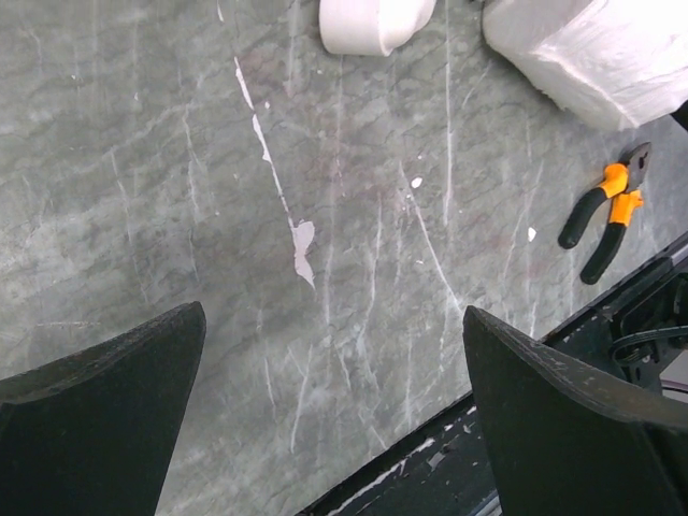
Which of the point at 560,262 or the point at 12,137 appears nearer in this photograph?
the point at 12,137

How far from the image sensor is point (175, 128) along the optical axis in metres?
0.204

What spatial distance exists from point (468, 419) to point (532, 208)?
0.152 m

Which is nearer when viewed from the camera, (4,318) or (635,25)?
(4,318)

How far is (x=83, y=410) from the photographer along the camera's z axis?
0.266ft

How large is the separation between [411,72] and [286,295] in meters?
0.151

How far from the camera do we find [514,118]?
31.8cm

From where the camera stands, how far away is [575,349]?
0.346 metres

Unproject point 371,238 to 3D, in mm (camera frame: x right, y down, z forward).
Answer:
(15, -11, 255)

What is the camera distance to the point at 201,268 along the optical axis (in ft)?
0.683

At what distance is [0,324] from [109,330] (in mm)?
36

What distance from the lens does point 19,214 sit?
0.572 feet

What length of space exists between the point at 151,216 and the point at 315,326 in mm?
94

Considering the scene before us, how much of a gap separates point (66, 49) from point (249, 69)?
76mm

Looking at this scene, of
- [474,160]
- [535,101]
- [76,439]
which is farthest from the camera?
[535,101]

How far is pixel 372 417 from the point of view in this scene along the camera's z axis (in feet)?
0.830

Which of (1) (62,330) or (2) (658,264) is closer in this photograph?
(1) (62,330)

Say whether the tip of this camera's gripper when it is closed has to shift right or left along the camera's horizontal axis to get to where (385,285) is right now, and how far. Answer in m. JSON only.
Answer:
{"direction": "right", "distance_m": 0.027}

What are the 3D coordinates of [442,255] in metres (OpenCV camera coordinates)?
(0.060, -0.002, 0.281)

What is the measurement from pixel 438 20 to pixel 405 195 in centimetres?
11.3

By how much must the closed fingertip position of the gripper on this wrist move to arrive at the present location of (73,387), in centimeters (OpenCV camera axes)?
(-4.2, 0.4, -7.0)

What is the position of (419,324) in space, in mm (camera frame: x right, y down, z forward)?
(45, 39, 272)

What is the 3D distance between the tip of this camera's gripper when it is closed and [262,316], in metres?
0.082

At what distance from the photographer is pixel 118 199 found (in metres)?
0.192

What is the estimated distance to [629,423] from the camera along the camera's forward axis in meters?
0.064

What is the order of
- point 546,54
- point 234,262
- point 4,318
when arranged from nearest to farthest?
point 4,318
point 234,262
point 546,54

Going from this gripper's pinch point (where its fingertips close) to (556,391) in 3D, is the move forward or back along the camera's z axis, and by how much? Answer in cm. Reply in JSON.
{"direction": "back", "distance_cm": 6.4}
